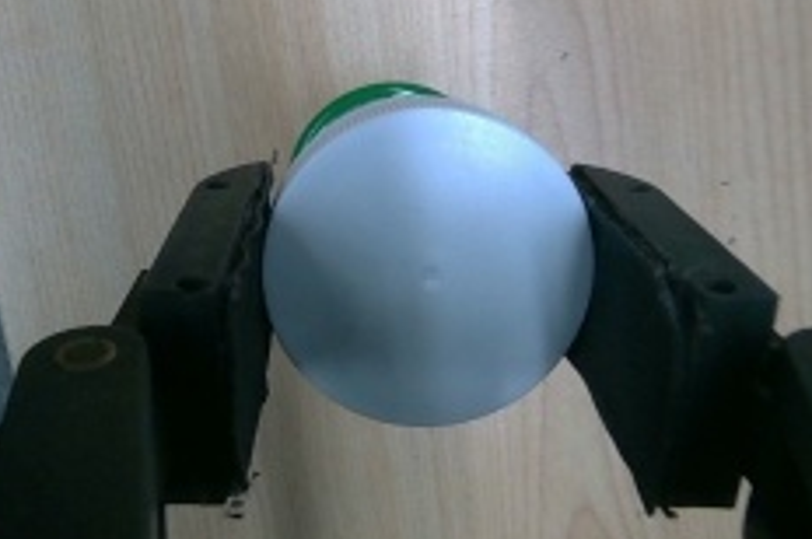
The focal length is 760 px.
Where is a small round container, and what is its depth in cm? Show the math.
Position in the image: (428, 236)
Opposite edges: (278, 207), (579, 320)
Span in the image = √((579 − 278)² + (320 − 207)²) = 322 px
Real span ≈ 3.9 cm
Depth = focal length × real span ÷ span in the image = 760 × 3.9 ÷ 322 = 9.2 cm
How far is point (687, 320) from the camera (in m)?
0.072
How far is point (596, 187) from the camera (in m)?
0.096
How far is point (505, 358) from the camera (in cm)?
9.1
